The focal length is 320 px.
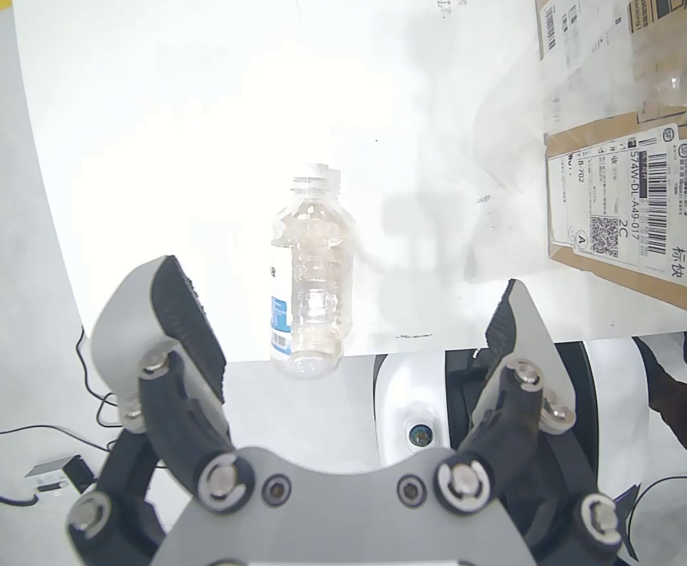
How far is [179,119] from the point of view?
0.286 m

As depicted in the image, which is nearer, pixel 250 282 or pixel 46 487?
pixel 250 282

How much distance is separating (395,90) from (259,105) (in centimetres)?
12.2

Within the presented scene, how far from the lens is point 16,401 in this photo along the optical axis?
1167 mm

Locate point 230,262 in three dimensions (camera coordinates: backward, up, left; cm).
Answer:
(-31.6, 2.0, 11.2)

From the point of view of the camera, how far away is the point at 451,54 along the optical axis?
0.254 meters

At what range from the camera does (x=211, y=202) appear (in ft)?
0.993

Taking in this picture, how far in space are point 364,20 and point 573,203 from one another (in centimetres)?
23.2

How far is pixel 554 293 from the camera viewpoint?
29.8 cm

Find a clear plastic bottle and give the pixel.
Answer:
(310, 272)

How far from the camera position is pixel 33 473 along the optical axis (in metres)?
1.186

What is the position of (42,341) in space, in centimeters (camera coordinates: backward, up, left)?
(-109.9, -21.3, 107.6)

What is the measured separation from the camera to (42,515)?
1.288m

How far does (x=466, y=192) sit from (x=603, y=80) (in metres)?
0.122

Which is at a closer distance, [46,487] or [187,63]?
[187,63]

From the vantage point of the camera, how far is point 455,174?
0.915 feet

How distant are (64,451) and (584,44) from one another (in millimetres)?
1814
